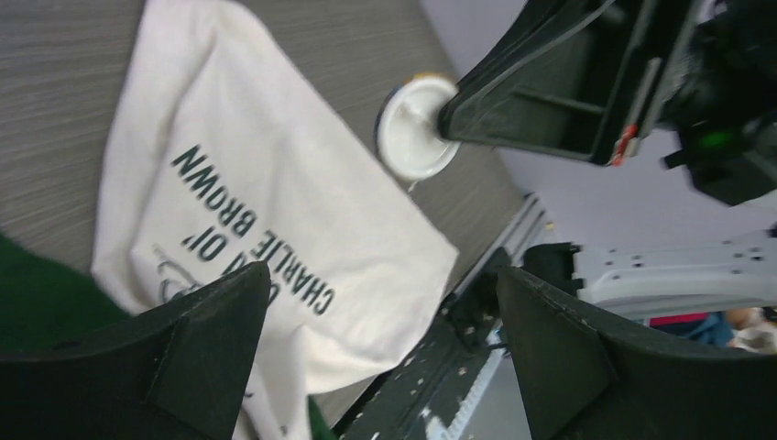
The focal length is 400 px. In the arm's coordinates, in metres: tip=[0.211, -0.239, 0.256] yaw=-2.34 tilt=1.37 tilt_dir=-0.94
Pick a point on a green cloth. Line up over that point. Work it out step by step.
Green cloth: pixel (58, 307)
Spot straight below the gripper: (186, 341)
Offset right in the picture ≈ -0.088 m
Offset up in the picture ≈ 0.011 m
Picture right, in the arm's axes = (cos(yaw), sin(yaw)) = (cos(-2.34), sin(-2.34)) = (-0.696, -0.718)
Picture up, in the arm's axes = (-sin(yaw), cos(yaw)) = (0.718, -0.696)
Move = offset right × picture right + offset up × picture up = -0.088 × (-0.696, -0.718) + 0.011 × (0.718, -0.696) = (0.069, 0.056) m
Goal = tip + move = (0.211, -0.239) + (0.069, 0.056) = (0.280, -0.183) m
Distance to move = √(0.069² + 0.056²) = 0.089 m
Lined up to begin with (within 0.02 m)? 0.089 ≥ 0.02, so no
